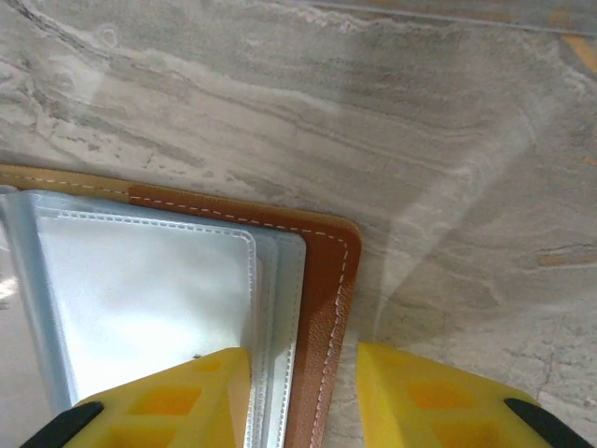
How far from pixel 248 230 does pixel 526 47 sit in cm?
6.6

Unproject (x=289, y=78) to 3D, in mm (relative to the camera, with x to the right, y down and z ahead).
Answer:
(-2, -30, 75)

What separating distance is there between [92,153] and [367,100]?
0.07m

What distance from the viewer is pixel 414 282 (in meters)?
0.09

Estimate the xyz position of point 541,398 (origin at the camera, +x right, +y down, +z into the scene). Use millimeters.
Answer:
(61, 44, 92)

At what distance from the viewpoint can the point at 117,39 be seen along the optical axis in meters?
0.08

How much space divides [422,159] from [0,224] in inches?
4.25

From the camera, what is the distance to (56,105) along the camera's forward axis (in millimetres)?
87

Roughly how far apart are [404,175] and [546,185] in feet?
0.09

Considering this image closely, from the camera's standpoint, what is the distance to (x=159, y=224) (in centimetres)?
8.8

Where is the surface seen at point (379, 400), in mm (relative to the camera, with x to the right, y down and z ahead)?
(15, 34, 69)

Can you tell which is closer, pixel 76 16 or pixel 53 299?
pixel 76 16

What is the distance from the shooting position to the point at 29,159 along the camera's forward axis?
9.4cm

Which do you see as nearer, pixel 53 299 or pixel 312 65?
pixel 312 65

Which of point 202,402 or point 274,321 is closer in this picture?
point 202,402

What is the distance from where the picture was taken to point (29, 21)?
0.08 m

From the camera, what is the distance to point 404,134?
75mm

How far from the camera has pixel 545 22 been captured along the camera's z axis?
63 millimetres

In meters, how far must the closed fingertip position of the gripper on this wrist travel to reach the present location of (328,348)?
0.007

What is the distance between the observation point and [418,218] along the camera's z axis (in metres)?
0.08

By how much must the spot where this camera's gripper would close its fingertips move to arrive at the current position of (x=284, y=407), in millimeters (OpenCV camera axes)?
(-5, 16, 9)

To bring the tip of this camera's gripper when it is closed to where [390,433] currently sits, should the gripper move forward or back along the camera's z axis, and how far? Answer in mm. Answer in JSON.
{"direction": "back", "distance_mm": 32}

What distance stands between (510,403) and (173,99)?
8.9 centimetres

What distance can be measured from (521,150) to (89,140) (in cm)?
9.7

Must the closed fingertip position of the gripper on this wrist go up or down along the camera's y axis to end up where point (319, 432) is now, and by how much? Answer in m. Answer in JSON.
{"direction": "down", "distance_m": 0.027}
